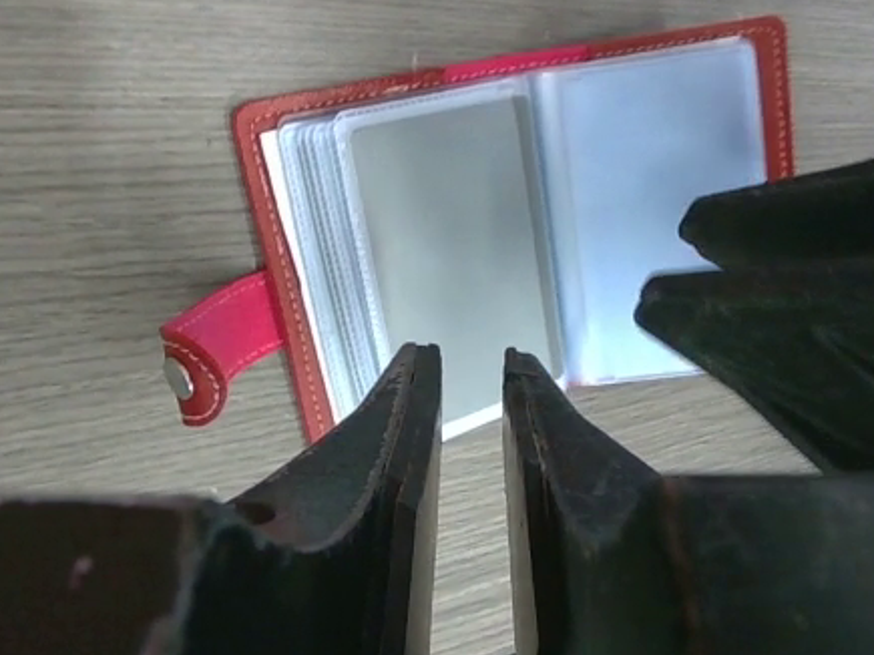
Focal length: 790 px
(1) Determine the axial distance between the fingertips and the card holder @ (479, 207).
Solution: It's 7.3 centimeters.
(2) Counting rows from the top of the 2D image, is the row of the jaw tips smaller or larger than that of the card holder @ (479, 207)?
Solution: The row number is larger for the jaw tips.
